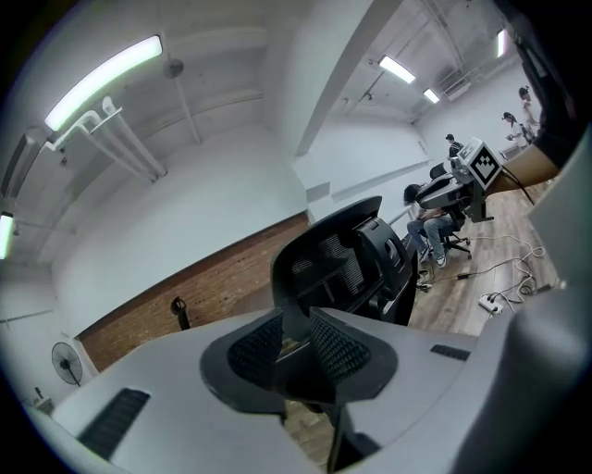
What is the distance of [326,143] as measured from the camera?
2.179 meters

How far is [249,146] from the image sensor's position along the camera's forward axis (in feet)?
6.156

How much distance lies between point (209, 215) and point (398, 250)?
6.349 feet

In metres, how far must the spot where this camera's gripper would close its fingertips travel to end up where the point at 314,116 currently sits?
1.676

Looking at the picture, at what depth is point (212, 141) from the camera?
1728 millimetres

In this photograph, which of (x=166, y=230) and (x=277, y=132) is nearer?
(x=166, y=230)

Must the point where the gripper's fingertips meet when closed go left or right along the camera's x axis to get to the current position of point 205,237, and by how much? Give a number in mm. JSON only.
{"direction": "left", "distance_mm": 1151}

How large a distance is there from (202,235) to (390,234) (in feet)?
6.276

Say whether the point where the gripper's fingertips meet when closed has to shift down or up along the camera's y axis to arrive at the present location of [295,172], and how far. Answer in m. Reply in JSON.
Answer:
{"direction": "up", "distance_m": 0.902}

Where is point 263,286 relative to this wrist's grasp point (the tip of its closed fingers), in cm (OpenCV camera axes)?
(-46.7, 63.2, 170.2)

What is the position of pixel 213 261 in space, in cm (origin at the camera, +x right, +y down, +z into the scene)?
(-109.9, 33.2, 166.1)

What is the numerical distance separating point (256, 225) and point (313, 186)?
90.3 cm

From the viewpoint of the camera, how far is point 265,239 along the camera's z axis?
1.899 meters

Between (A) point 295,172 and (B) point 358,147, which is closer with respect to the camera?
(A) point 295,172

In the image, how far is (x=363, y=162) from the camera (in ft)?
7.723

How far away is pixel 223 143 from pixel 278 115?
0.939m

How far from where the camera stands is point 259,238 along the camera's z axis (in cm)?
187.9

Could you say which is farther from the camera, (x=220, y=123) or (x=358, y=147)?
(x=358, y=147)

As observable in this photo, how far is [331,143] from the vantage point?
7.246 ft

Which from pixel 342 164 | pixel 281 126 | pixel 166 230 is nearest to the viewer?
pixel 166 230

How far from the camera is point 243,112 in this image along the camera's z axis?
164.3 cm

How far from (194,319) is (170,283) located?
581mm

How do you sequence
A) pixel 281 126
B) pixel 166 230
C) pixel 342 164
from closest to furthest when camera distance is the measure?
pixel 166 230
pixel 281 126
pixel 342 164

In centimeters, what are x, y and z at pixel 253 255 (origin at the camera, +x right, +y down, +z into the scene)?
(-58.0, 26.6, 182.7)

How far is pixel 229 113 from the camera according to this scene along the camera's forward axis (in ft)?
5.037

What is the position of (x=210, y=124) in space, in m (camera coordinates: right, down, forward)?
(-1.268, -1.643, 1.526)

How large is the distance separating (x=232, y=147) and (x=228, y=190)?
0.735 metres
